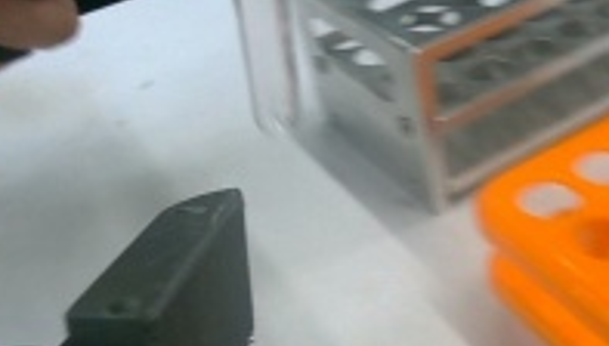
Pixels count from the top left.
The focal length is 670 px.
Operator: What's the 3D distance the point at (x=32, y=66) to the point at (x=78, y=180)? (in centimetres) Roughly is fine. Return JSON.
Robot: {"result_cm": 16}
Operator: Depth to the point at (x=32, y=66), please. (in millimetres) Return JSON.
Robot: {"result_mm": 483}
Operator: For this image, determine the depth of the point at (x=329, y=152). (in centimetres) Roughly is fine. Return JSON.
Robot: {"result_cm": 32}
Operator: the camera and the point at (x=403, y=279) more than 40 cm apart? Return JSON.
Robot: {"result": false}
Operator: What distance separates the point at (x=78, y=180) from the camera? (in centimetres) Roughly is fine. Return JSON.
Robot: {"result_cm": 36}
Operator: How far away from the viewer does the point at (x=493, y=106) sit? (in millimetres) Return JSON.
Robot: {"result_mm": 255}
